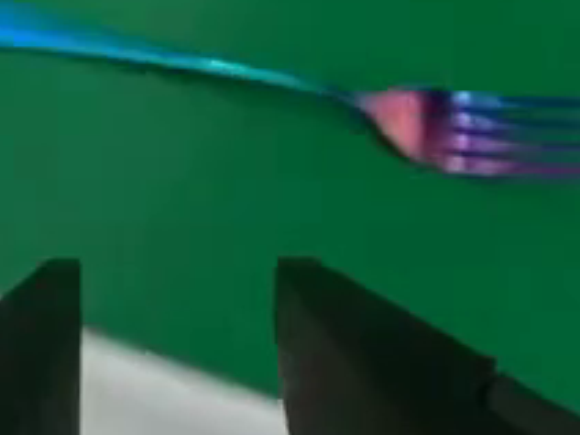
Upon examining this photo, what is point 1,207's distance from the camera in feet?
0.734

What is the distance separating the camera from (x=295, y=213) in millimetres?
246

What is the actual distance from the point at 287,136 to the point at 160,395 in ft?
0.269

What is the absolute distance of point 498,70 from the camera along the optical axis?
27.6cm

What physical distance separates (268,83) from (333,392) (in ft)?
0.567

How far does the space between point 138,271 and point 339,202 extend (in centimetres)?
5.9

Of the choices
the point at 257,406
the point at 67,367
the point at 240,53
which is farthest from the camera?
the point at 240,53

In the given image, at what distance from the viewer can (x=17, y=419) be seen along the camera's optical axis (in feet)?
0.211

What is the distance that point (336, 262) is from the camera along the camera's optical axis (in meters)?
0.246

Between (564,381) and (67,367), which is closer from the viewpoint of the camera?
(67,367)

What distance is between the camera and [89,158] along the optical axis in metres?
0.234

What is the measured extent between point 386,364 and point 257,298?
155 millimetres

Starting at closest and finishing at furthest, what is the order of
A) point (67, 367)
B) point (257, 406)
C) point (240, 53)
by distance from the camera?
point (67, 367) < point (257, 406) < point (240, 53)

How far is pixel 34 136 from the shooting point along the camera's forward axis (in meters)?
0.231

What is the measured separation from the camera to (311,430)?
97mm

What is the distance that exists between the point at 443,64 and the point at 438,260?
5.9 centimetres

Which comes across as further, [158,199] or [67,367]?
[158,199]

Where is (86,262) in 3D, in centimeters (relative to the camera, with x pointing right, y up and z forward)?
(-5.3, -1.2, 22.6)

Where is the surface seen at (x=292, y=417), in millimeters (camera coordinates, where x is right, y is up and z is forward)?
(0, -22, 103)

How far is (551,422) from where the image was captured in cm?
7.4

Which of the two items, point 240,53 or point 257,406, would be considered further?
point 240,53

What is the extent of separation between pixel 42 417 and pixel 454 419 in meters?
0.033

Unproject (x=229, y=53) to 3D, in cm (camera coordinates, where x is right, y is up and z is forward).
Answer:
(-1.8, 4.7, 25.4)
